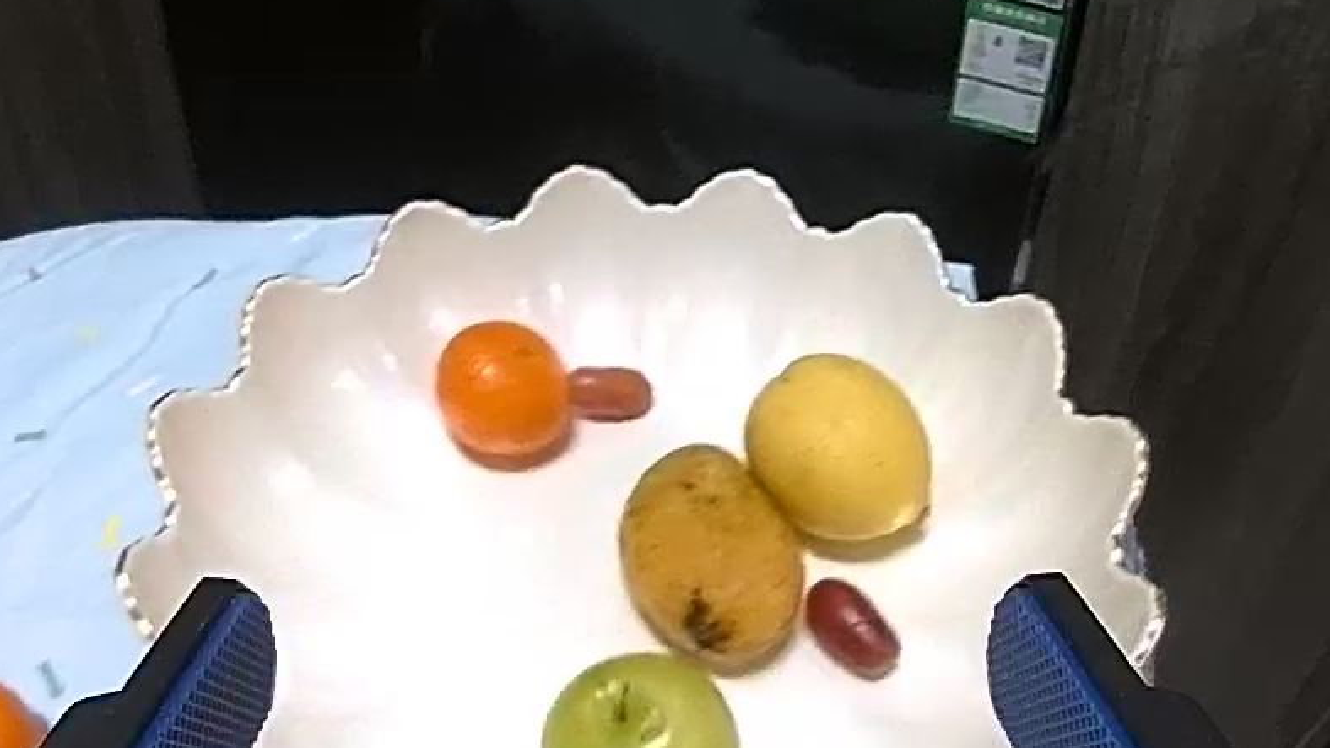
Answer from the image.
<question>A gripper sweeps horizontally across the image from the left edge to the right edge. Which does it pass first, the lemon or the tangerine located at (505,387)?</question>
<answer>the tangerine</answer>
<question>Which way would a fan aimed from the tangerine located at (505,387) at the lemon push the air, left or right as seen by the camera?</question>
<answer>right</answer>
